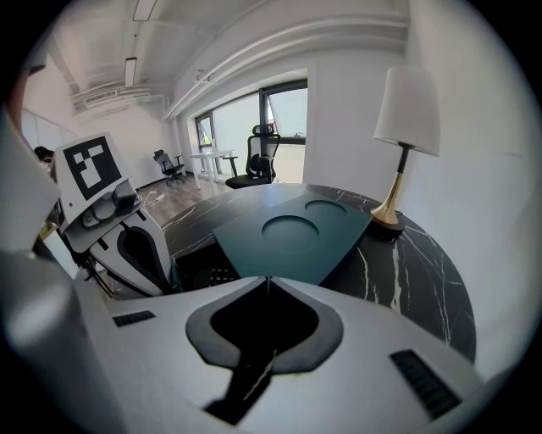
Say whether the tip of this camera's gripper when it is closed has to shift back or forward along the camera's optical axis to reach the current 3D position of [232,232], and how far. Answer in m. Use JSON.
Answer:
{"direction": "forward", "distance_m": 0.072}

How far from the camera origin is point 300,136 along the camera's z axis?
1802 millimetres

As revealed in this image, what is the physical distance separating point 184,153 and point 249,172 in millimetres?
3523

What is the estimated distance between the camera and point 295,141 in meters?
1.88

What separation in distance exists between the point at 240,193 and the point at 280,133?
2010mm

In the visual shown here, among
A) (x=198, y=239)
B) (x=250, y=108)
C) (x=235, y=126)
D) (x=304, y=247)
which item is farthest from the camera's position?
(x=235, y=126)

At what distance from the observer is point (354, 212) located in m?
0.22

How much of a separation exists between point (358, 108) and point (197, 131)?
4.23 meters

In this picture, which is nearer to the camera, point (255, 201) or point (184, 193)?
point (255, 201)

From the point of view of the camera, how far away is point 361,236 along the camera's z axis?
17.4cm

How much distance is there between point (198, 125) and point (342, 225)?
4.65 meters

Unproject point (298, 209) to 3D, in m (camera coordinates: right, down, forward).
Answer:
(0.048, -0.011, 0.229)

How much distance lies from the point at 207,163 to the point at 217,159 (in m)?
1.40

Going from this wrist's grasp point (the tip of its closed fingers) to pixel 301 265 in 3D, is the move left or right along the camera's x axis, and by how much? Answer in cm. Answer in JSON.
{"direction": "right", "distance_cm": 3.9}

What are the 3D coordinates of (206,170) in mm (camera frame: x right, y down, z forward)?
(-2037, -1393, 3592)

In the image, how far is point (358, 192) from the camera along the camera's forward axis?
50.60 inches

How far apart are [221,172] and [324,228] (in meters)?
3.83

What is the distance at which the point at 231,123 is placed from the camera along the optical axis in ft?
7.88

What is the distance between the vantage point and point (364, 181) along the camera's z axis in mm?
1196

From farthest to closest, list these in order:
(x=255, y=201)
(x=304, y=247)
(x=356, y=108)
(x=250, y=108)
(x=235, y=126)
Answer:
(x=235, y=126)
(x=250, y=108)
(x=356, y=108)
(x=255, y=201)
(x=304, y=247)

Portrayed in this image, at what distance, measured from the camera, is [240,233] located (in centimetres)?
17.6

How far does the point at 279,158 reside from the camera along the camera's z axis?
220.1 cm

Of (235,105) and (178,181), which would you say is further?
(178,181)

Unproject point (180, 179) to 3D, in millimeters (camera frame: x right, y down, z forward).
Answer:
(-2794, -1120, 3365)

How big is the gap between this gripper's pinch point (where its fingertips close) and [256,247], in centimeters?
5.0

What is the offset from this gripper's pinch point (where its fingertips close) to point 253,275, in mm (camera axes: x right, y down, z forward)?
(-11, 6, 14)

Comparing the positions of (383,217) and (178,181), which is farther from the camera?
(178,181)
